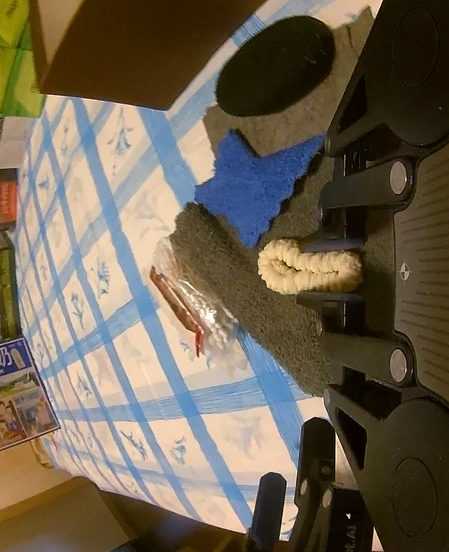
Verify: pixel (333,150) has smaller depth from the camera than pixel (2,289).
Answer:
yes
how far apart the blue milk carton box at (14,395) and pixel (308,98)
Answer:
90 cm
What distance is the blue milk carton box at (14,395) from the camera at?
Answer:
68 cm
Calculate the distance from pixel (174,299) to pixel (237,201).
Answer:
9 cm
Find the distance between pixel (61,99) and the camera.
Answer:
40 cm
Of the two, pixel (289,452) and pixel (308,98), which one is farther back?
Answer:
pixel (289,452)
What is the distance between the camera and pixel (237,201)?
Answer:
19 cm
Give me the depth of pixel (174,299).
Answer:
24 cm
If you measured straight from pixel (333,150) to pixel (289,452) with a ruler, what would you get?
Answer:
23 cm
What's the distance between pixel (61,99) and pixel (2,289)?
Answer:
54 cm
